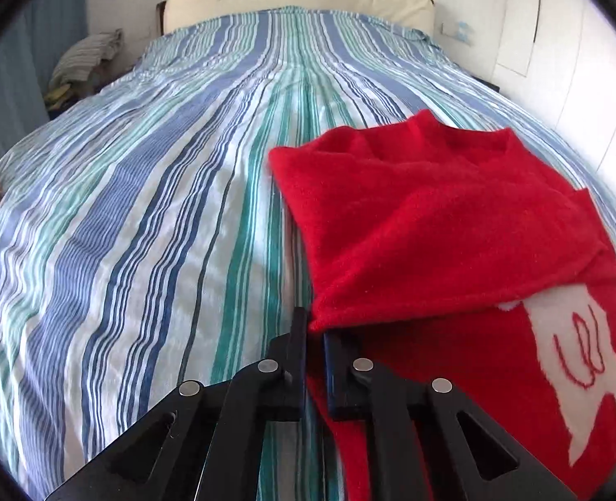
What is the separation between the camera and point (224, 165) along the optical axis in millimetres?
191

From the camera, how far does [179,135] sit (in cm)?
23.9

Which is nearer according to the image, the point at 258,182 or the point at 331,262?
the point at 331,262

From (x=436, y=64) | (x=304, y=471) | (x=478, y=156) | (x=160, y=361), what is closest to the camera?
(x=304, y=471)

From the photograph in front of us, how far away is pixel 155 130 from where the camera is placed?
25.8 cm

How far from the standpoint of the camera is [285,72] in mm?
461

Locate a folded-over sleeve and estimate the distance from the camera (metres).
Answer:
(416, 232), 0.114 metres

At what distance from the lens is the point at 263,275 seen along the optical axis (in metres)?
0.13

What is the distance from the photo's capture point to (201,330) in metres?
0.11

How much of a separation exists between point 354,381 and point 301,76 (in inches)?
20.65

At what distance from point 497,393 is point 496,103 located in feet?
2.43

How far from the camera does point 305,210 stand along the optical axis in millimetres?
134

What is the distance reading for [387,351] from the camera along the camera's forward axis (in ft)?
0.32

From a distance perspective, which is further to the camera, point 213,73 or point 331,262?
point 213,73

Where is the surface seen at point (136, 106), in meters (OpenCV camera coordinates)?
(-0.347, -0.291, 0.368)

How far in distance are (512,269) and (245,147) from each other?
8.70 inches

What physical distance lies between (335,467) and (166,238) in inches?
6.02

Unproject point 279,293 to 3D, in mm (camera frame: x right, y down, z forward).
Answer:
(-14, 21, 122)
